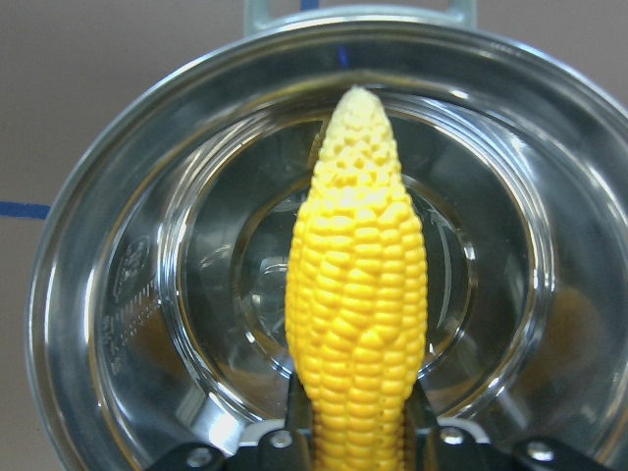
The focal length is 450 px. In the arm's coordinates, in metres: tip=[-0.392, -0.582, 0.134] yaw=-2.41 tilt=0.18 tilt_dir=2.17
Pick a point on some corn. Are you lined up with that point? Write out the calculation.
Corn: pixel (356, 288)
Spot straight below the gripper: (351, 400)
Offset right in the picture ≈ -0.001 m
Offset up in the picture ≈ 0.053 m
Picture right, in the arm's axes = (cos(yaw), sin(yaw)) = (cos(-2.41), sin(-2.41)) = (-0.744, -0.668)
Picture up, in the arm's axes = (-sin(yaw), cos(yaw)) = (0.668, -0.744)
Move = offset right · picture right + offset up · picture up = -0.001 · (-0.744, -0.668) + 0.053 · (0.668, -0.744) = (0.036, -0.039) m
Goal = tip + move = (-0.392, -0.582) + (0.036, -0.039) = (-0.356, -0.621) m
Distance to move = √(0.036² + (-0.039)²) = 0.053 m
Lined up (within 0.02 m)? 0.053 ≥ 0.02, so no
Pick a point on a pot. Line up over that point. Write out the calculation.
Pot: pixel (142, 382)
Spot straight below the gripper: (351, 400)
Offset right in the picture ≈ -0.092 m
Offset up in the picture ≈ -0.018 m, after correcting for the viewing angle (in raw pixels, the point is above the landing spot)
Picture right, in the arm's axes = (cos(yaw), sin(yaw)) = (cos(-2.41), sin(-2.41)) = (-0.744, -0.668)
Picture up, in the arm's axes = (-sin(yaw), cos(yaw)) = (0.668, -0.744)
Move = offset right · picture right + offset up · picture up = -0.092 · (-0.744, -0.668) + (-0.018) · (0.668, -0.744) = (0.056, 0.075) m
Goal = tip + move = (-0.392, -0.582) + (0.056, 0.075) = (-0.336, -0.507) m
Distance to move = √(0.056² + 0.075²) = 0.094 m
Lined up to begin with (within 0.02 m)? 0.094 ≥ 0.02, so no
